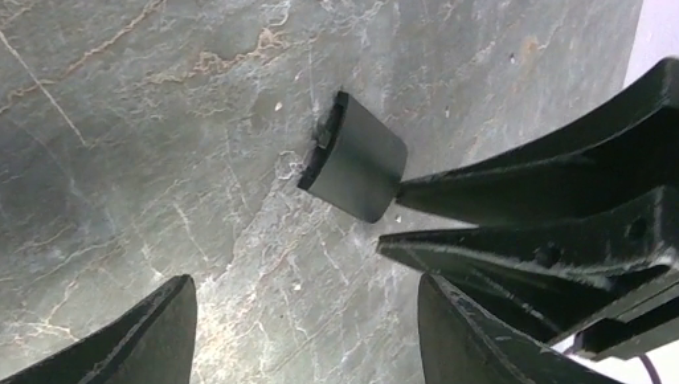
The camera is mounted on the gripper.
is the spot at pixel x=542, y=80 more distant from the lens than the spot at pixel x=44, y=382
Return a boolean.
true

Guess how far the spot at pixel x=491, y=350 is from the lens.
roughly 9.3 cm

What's the depth to the spot at pixel x=673, y=355?
roughly 69.7 cm

In this picture, how far from the camera is the spot at pixel x=457, y=176?
roughly 23.3 cm

